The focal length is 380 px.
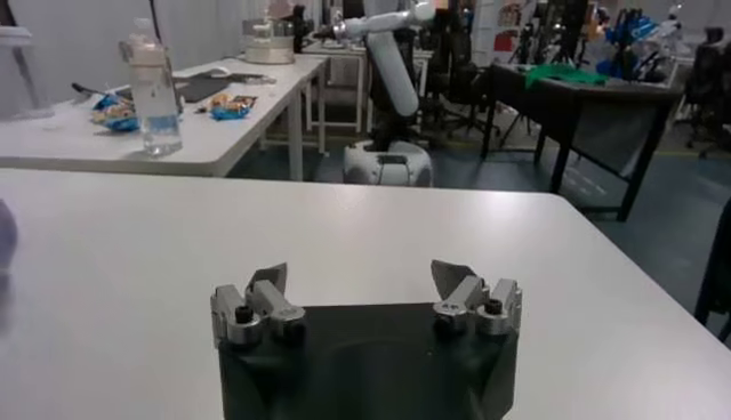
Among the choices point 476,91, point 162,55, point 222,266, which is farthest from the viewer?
point 476,91

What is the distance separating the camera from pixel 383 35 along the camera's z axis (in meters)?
2.005

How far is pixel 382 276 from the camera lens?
0.401m

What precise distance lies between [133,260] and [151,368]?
0.535 ft

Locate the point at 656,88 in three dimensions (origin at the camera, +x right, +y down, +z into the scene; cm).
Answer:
(155.5, -68.3, 203.6)

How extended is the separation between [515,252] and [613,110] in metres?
2.228

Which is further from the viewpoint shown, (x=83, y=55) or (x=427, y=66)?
(x=427, y=66)

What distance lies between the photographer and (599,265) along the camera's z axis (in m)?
0.439

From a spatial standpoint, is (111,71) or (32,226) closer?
(32,226)

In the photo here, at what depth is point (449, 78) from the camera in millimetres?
3594

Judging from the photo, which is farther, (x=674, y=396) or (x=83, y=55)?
(x=83, y=55)

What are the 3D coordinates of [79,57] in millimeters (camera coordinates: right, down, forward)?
(-1587, -856, 2052)

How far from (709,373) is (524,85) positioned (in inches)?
92.43

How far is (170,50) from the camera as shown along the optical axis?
2932 mm

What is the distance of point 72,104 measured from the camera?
1.046 meters

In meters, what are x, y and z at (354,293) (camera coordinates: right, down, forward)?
(-0.015, 0.079, 0.376)

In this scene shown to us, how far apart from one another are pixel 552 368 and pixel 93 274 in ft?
1.453

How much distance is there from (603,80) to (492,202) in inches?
83.74

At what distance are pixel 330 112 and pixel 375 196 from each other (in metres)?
3.937

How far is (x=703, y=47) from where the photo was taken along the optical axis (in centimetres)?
388.7

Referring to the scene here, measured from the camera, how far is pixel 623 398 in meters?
0.281

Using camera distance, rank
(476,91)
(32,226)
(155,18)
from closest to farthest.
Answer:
1. (32,226)
2. (155,18)
3. (476,91)

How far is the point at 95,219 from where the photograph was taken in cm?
48.0
